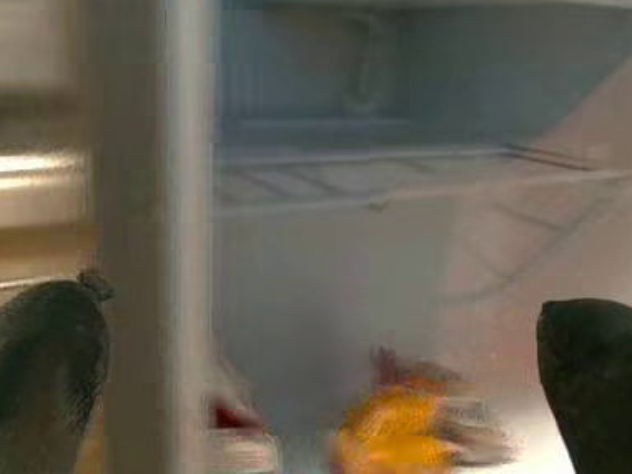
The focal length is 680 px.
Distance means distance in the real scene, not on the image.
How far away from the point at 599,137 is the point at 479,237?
106 mm

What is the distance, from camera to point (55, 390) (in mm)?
77

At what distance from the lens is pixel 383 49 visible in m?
0.57

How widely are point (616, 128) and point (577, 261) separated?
0.09 metres

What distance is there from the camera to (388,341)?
0.50m

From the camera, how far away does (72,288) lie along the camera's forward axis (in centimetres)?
9.1

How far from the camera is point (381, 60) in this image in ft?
1.88

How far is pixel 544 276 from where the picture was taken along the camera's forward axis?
50.4cm

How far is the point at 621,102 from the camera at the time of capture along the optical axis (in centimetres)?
43.5

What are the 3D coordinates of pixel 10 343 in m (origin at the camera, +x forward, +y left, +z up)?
(0.071, 0.033, -0.012)

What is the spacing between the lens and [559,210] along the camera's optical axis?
0.48 meters

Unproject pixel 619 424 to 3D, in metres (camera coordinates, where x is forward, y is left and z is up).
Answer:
(0.082, -0.035, -0.022)

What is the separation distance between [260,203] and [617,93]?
24.6 centimetres

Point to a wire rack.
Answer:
(395, 172)

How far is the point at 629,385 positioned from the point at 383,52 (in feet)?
1.70
